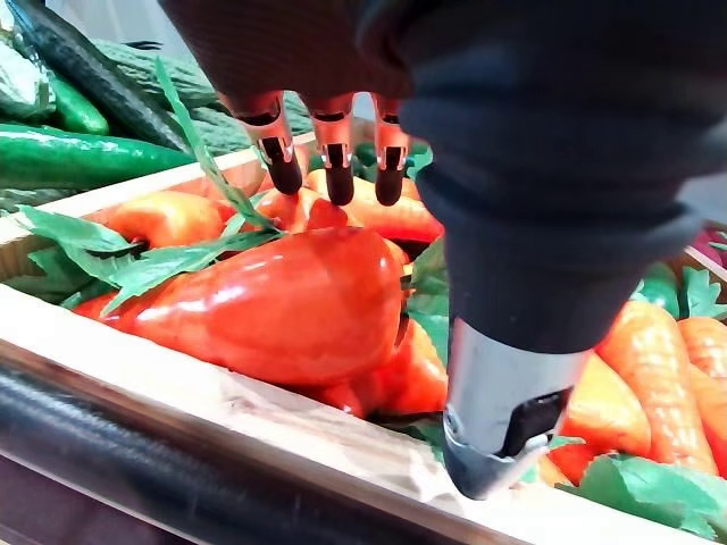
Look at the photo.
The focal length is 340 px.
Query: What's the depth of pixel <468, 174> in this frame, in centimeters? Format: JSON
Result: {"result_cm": 5.2}
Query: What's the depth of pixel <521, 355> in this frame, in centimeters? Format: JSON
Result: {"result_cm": 6.2}
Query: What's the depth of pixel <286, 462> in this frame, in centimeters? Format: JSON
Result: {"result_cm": 8.3}
